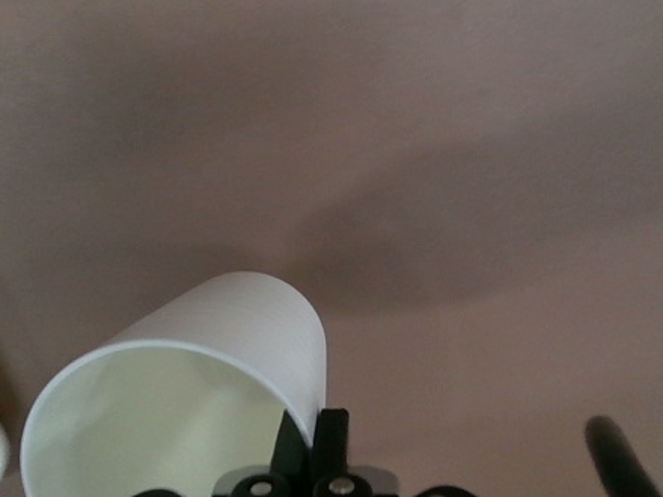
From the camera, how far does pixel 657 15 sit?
0.749 feet

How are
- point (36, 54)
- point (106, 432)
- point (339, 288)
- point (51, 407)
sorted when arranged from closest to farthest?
point (51, 407), point (106, 432), point (36, 54), point (339, 288)

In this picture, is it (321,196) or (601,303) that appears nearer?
(321,196)

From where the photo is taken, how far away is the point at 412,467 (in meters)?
0.315

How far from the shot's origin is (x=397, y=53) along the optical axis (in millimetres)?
234

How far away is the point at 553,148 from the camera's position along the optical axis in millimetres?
249

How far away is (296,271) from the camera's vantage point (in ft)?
0.889

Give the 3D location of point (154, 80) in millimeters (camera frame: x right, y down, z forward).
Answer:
(-72, -69, 239)

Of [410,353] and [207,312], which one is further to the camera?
[410,353]

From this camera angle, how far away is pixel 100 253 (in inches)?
10.53

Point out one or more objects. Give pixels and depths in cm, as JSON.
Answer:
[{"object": "cup", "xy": [198, 368], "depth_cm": 22.4}]

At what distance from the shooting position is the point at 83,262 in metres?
0.269

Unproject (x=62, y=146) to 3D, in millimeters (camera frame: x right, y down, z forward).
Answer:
(-114, -43, 249)

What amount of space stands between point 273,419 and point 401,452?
0.384 feet

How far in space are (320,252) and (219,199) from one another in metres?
0.051

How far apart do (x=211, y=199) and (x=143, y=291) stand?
0.056 meters

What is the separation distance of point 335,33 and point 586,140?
11.8cm

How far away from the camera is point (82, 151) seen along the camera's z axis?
249 millimetres
